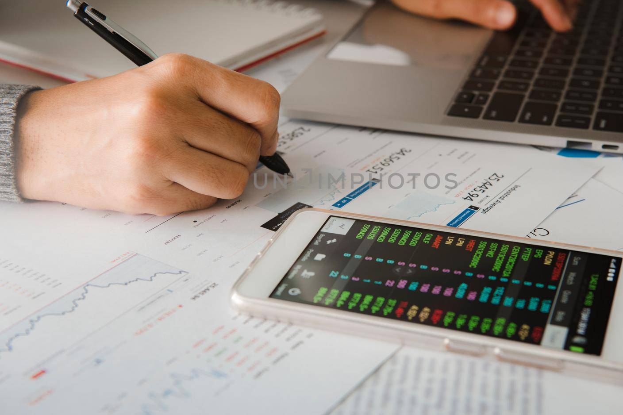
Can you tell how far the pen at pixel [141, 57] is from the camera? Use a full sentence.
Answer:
In camera coordinates, the pen at pixel [141, 57] has a depth of 40.9 centimetres.
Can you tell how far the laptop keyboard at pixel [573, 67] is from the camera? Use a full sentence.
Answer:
In camera coordinates, the laptop keyboard at pixel [573, 67] has a depth of 48.5 centimetres.
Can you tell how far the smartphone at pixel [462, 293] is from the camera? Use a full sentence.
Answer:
In camera coordinates, the smartphone at pixel [462, 293] has a depth of 32.8 centimetres.
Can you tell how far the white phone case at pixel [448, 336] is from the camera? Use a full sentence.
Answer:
In camera coordinates, the white phone case at pixel [448, 336] has a depth of 31.3 centimetres.
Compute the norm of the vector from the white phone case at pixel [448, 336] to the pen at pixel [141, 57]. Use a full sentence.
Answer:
The pen at pixel [141, 57] lies at a distance from the white phone case at pixel [448, 336] of about 18.5 centimetres.
